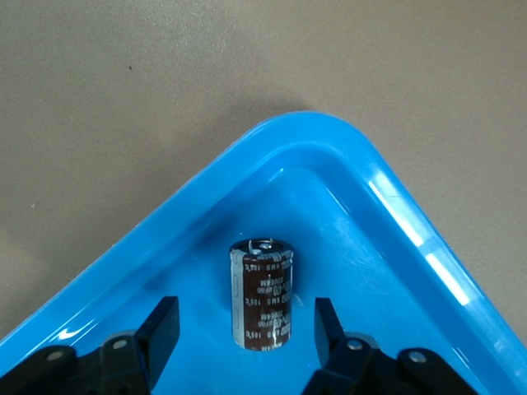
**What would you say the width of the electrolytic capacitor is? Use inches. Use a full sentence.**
The width of the electrolytic capacitor is 1.1 inches.

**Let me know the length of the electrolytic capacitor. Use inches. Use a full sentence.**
At full length, the electrolytic capacitor measures close to 2.0 inches.

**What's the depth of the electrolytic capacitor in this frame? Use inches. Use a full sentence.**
In camera coordinates, the electrolytic capacitor has a depth of 5.6 inches.

